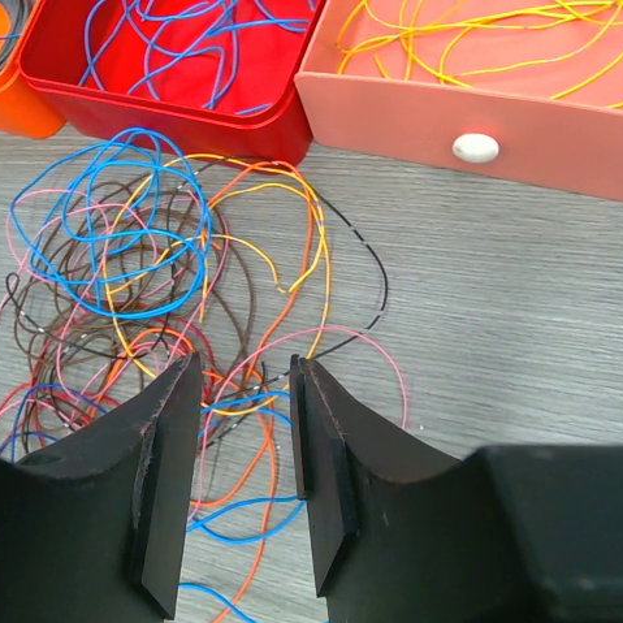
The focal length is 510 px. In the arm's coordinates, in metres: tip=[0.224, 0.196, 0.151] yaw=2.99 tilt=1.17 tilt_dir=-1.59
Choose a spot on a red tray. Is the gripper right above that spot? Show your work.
Red tray: at (275, 133)
Spot straight below the gripper: (326, 411)
Offset right in the picture ≈ -0.016 m
Offset up in the picture ≈ 0.143 m
Picture right, in the arm's axes = (cos(yaw), sin(yaw)) = (cos(2.99), sin(2.99)) = (-0.989, 0.151)
Picture up, in the arm's axes = (-sin(yaw), cos(yaw)) = (-0.151, -0.989)
Move = offset right × picture right + offset up × picture up = -0.016 × (-0.989, 0.151) + 0.143 × (-0.151, -0.989) = (-0.006, -0.144) m
New position = tip + move = (0.224, 0.196) + (-0.006, -0.144) = (0.218, 0.052) m
Length of the move = √((-0.006)² + (-0.144)²) = 0.144 m
Lined up (within 0.02 m)? 0.144 ≥ 0.02, so no
